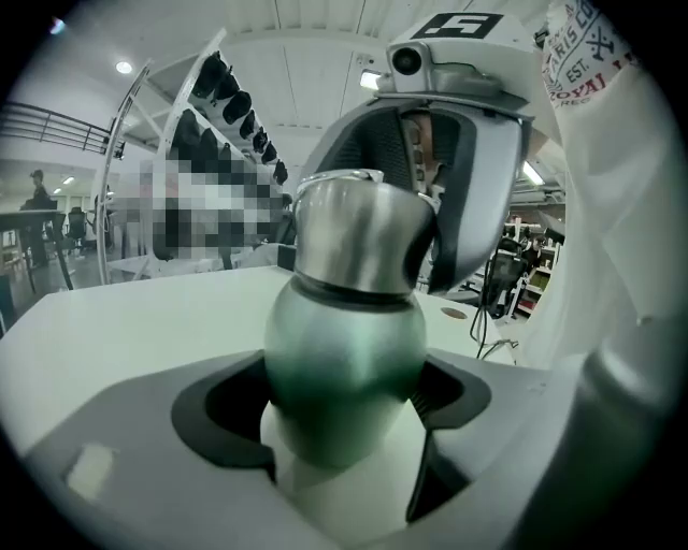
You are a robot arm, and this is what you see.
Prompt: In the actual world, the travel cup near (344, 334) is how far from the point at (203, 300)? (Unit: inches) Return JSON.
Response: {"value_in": 11.2}

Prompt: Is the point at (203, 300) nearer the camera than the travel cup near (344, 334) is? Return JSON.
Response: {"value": false}

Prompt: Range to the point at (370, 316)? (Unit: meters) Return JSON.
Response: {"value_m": 0.065}

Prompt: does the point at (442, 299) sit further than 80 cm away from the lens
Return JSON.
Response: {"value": false}

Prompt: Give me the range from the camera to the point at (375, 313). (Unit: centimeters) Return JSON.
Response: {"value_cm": 6.6}

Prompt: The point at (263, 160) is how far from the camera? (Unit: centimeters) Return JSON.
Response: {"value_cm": 144.2}

